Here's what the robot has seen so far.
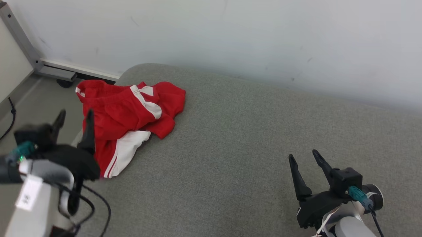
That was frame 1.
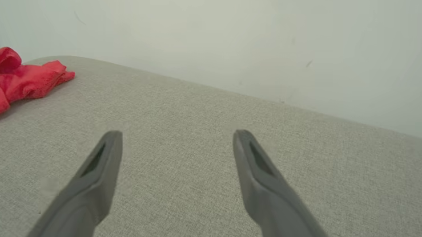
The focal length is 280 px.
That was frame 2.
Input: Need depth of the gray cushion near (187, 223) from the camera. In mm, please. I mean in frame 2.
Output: 200
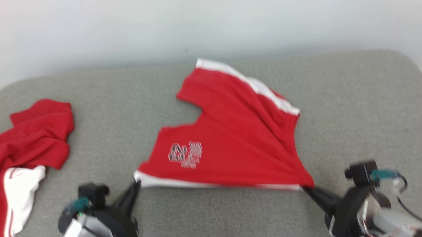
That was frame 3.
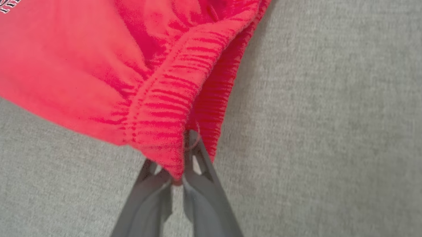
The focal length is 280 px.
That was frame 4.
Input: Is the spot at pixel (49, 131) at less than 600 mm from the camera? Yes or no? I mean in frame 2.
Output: yes
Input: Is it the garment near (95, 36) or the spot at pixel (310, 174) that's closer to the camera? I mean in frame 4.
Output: spot at pixel (310, 174)
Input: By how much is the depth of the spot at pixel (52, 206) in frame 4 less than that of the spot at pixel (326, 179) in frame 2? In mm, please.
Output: 86
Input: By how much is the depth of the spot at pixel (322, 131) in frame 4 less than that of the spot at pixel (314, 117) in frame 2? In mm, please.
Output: 221
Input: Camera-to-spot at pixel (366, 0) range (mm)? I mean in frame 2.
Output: 403
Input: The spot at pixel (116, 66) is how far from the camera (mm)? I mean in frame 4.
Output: 134
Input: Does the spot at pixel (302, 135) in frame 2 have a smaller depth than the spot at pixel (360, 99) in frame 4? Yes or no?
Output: no
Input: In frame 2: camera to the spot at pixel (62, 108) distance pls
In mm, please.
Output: 322
